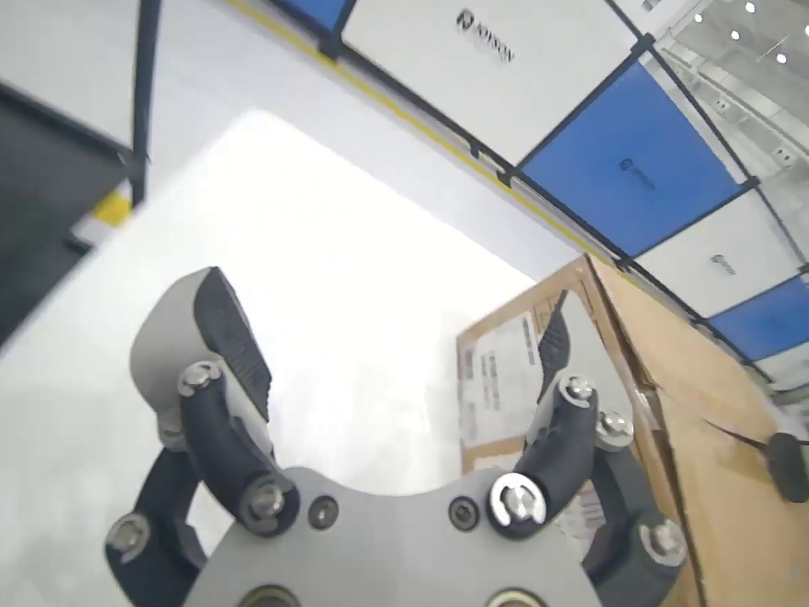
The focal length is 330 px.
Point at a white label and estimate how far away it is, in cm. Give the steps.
Location: (502, 376)
Endpoints: (501, 326), (502, 439)
Span in pixels = sqrt((502 - 501)^2 + (439 - 326)^2) = 113 px
Physical span ≈ 9.5 cm
Depth = focal length * physical span / span in pixels = 330 * 9.5 / 113 = 27.7 cm
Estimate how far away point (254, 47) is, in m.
1.71
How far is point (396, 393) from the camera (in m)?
0.29
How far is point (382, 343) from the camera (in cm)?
31.6
